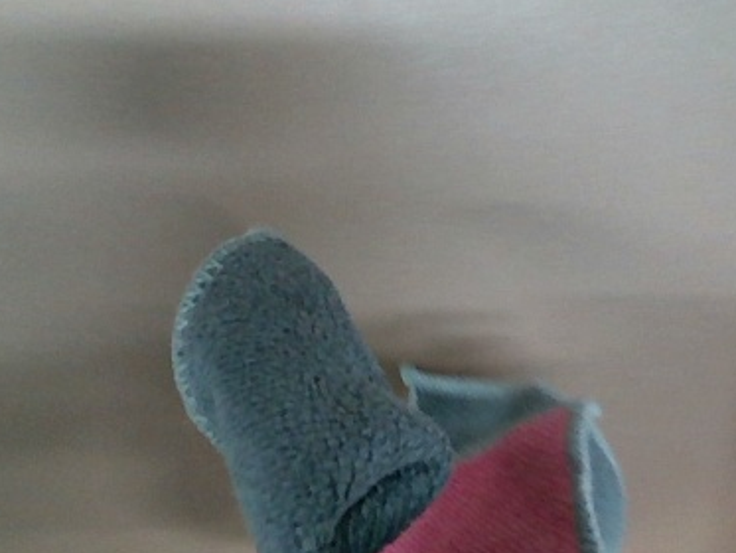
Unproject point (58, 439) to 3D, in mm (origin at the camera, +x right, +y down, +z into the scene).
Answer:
(-111, 58, 273)

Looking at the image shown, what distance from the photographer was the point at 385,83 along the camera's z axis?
240 mm

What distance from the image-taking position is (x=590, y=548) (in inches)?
5.98

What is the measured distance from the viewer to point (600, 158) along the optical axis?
25.0 centimetres

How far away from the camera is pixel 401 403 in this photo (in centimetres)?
14.1

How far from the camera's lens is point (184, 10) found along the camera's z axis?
232 mm

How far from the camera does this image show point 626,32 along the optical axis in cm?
23.8

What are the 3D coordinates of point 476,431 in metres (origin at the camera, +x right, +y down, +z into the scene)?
(0.036, 0.051, 0.251)

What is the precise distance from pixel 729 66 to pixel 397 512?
0.626 ft

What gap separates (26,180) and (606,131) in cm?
18.8

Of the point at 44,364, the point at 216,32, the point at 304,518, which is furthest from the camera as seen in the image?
the point at 44,364

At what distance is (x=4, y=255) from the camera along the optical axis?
252mm

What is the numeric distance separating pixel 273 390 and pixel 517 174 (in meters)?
0.142

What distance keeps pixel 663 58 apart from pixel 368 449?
17.6 centimetres

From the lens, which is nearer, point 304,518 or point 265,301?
point 304,518

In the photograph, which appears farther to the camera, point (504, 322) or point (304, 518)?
point (504, 322)

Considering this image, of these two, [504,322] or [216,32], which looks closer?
[216,32]

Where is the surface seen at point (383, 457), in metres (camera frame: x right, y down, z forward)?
(0.003, 0.031, 0.129)

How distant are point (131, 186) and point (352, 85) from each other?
78 mm

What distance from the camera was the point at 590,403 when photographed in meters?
0.265

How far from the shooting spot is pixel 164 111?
24.0cm

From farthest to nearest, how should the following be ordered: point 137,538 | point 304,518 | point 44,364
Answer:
point 137,538, point 44,364, point 304,518
